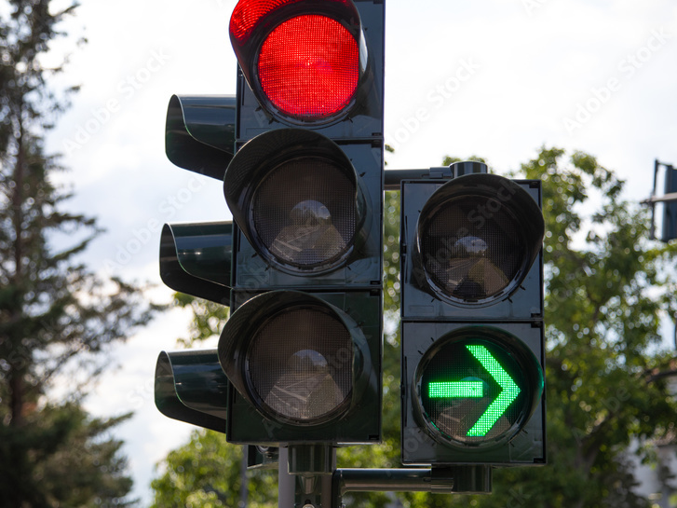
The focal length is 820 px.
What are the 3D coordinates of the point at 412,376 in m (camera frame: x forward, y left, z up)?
(2.37, -0.22, -0.35)

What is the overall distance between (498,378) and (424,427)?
0.26 meters

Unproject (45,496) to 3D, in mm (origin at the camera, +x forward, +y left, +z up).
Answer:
(23633, 8357, -6904)

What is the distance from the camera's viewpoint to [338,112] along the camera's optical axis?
2.57 metres

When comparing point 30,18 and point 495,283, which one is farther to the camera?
point 30,18

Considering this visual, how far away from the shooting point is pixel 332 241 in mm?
2449

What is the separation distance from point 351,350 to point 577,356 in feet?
51.9

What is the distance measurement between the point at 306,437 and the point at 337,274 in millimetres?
474

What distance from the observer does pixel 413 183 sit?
260cm

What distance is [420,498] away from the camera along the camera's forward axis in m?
19.0

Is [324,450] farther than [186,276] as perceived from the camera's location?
No

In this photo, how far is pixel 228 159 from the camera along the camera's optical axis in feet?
10.1

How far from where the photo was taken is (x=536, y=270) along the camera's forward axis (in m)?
2.43

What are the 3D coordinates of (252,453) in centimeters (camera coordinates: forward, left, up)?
(293, 30, -71)

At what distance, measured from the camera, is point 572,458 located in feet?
54.3

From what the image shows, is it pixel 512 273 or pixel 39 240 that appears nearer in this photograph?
pixel 512 273

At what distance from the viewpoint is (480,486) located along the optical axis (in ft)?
8.15

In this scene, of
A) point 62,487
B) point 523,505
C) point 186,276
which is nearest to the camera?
point 186,276

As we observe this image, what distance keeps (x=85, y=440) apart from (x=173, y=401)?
26.5m

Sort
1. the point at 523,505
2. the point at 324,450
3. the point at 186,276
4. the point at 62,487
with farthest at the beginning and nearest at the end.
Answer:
the point at 62,487
the point at 523,505
the point at 186,276
the point at 324,450

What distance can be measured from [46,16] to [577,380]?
63.7ft

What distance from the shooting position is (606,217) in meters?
19.0

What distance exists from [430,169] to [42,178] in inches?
976
